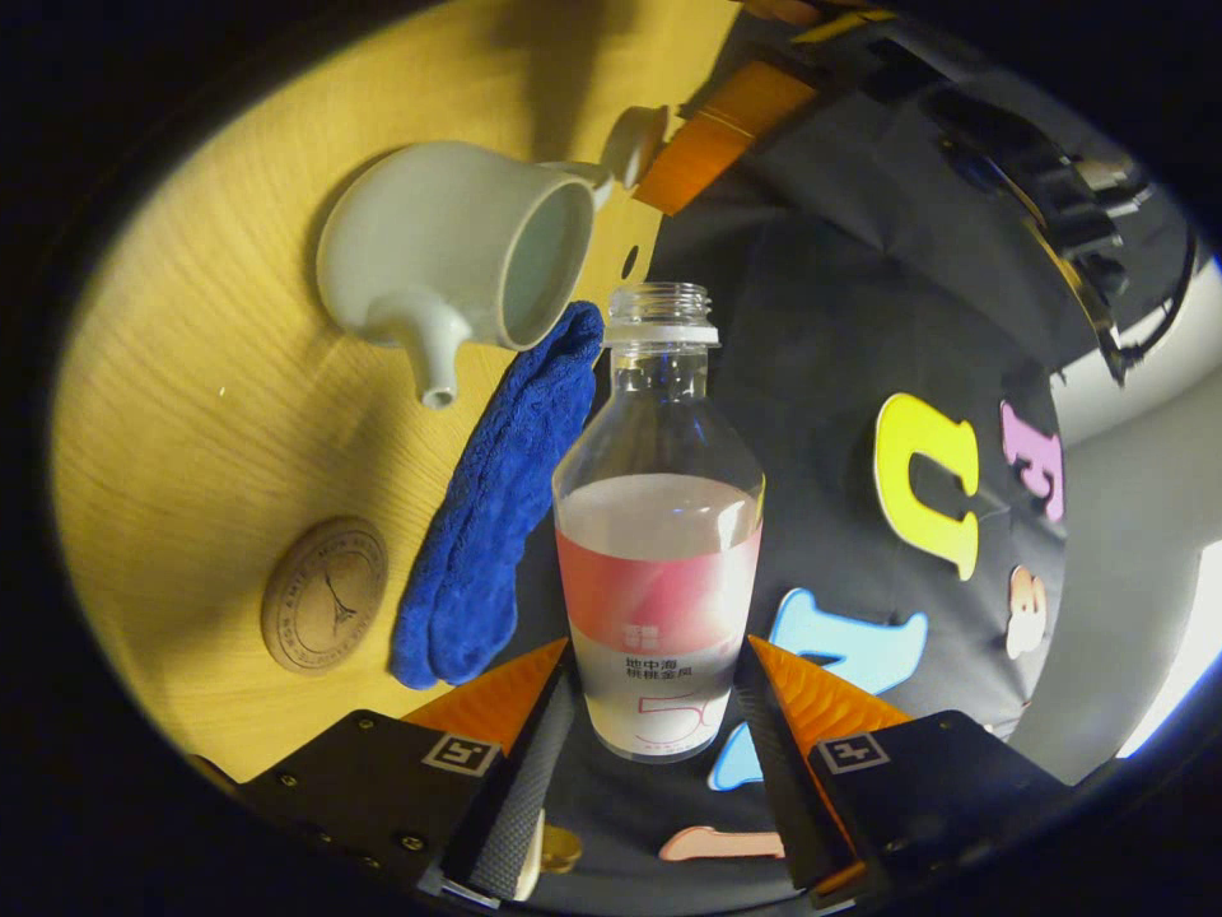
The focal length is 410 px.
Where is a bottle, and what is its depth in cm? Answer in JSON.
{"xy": [661, 479], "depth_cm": 9.0}
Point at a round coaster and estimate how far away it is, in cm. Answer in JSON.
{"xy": [322, 600], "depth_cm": 12.9}
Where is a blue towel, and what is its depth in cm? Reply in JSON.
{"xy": [457, 606], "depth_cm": 23.5}
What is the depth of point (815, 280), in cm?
61.2
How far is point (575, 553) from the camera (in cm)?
9.5
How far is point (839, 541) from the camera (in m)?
0.511
